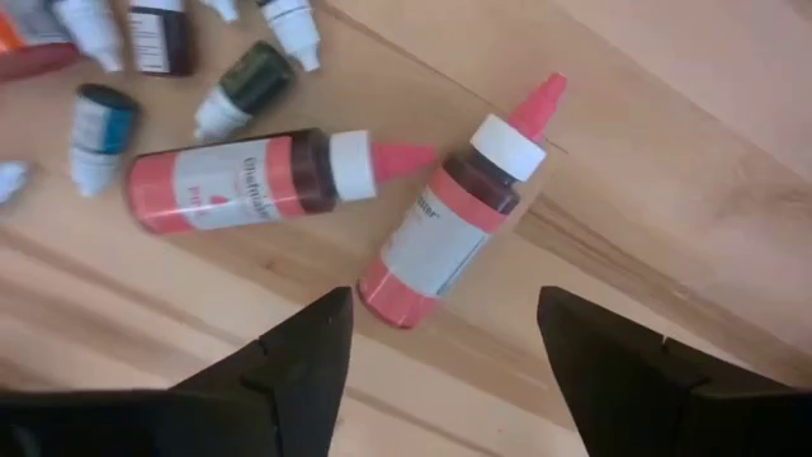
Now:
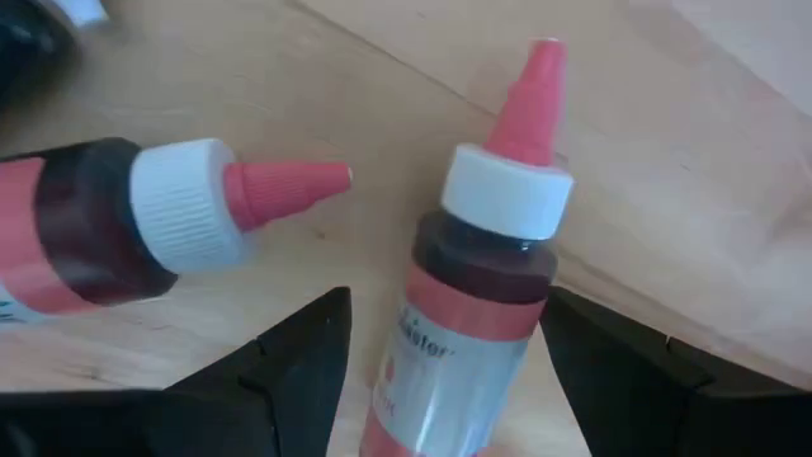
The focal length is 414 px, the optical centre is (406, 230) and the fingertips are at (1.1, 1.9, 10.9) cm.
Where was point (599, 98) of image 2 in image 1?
[591, 114]
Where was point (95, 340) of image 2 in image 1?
[275, 245]
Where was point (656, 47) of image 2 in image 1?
[630, 87]
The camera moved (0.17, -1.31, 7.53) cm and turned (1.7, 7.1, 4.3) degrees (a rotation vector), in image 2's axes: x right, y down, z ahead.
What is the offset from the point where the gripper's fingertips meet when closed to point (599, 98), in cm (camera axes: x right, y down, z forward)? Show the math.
Match in image 1: (591, 114)
Lens distortion: small
Without the rotation = (591, 114) rotated by (-1.7, -7.1, -4.3) degrees = (523, 121)
Disparity in x = 523 − 599 = -76 px
Pixels from centre = 523 − 406 = 117 px
Depth = (focal length × move right − pixels from centre × move ahead) ÷ disparity = (414 × 0.17 − 117 × 7.53) ÷ (-76) = (70.38 − 881.01) ÷ (-76) = -810.63 ÷ (-76) = 10.7 cm
Right of the camera = (x − centre x) × depth ÷ focal length = (599 − 406) × 10.7 ÷ 414 = 5.0 cm
Down from the camera = (y − centre y) × depth ÷ focal length = (98 − 230) × 10.7 ÷ 414 = -3.4 cm
From the fingertips = (right, down, depth) − fingertips = (5.0, -3.4, 10.7) − (1.1, 1.9, 10.9) = (3.9, -5.3, -0.2) cm
Is that point where the fingertips would close? no
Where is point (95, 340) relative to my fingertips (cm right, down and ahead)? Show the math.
Match in image 1: (275, 245)
Lens distortion: small
Without the rotation = (275, 245) rotated by (-1.7, -7.1, -4.3) degrees = (218, 271)
Disparity in x = 218 − 95 = 123 px
Pixels from centre = 218 − 406 = -188 px
Depth = (focal length × move right − pixels from centre × move ahead) ÷ disparity = (414 × 0.17 − (-188) × 7.53) ÷ 123 = (70.38 − (-1415.64)) ÷ 123 = 1486.02 ÷ 123 = 12.1 cm
Right of the camera = (x − centre x) × depth ÷ focal length = (95 − 406) × 12.1 ÷ 414 = -9.1 cm
Down from the camera = (y − centre y) × depth ÷ focal length = (340 − 230) × 12.1 ÷ 414 = 3.2 cm
From the fingertips = (right, down, depth) − fingertips = (-9.1, 3.2, 12.1) − (1.1, 1.9, 10.9) = (-10.2, 1.3, 1.2) cm
Is that point where the fingertips would close? no
